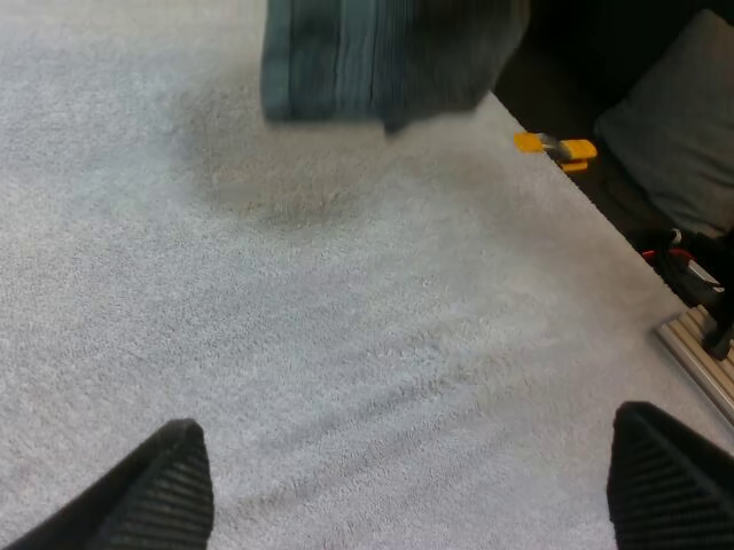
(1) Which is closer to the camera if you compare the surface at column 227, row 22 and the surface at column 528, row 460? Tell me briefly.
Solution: The surface at column 528, row 460 is nearer.
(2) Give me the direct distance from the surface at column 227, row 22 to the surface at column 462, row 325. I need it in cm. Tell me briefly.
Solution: I get 39.2cm.
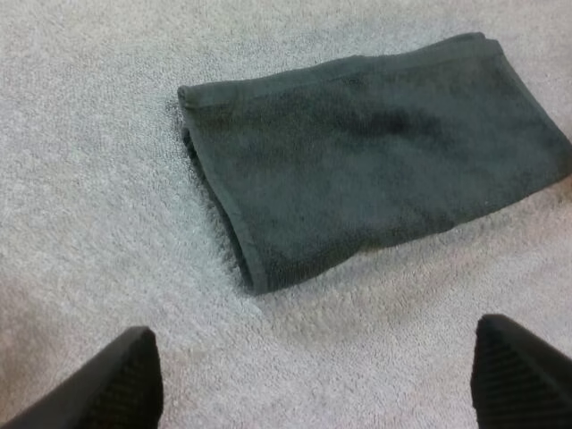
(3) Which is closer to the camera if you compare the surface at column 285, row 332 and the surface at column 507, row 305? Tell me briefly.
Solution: The surface at column 285, row 332 is nearer.
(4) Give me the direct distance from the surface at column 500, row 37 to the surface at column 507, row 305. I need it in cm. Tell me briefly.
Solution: I get 24.7cm.
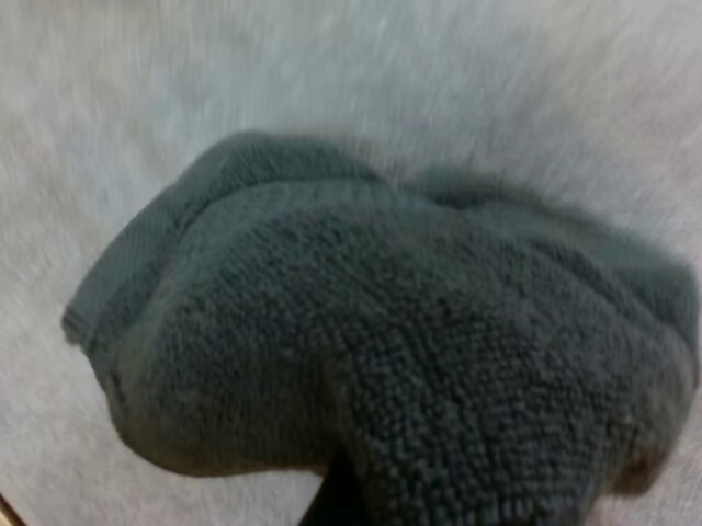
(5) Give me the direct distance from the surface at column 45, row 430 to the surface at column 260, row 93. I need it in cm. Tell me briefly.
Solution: I get 18.1cm.
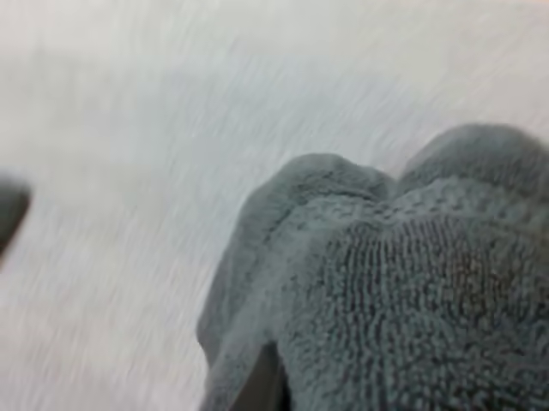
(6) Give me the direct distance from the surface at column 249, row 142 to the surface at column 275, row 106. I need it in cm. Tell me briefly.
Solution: I get 3.8cm.
